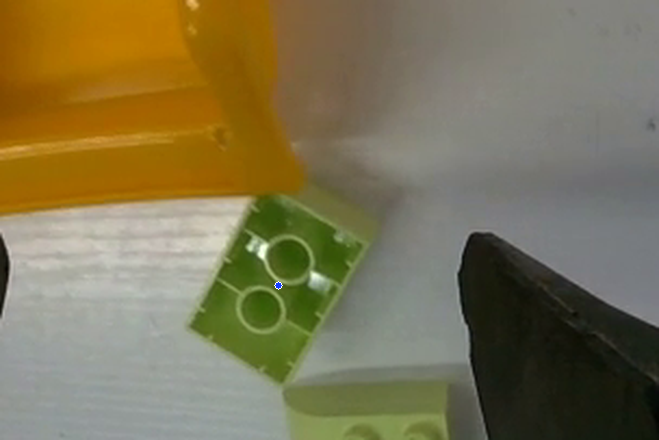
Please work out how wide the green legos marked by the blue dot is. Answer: 1.2 inches.
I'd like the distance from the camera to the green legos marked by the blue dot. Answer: 8.8 inches.
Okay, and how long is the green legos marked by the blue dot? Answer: 1.9 inches.
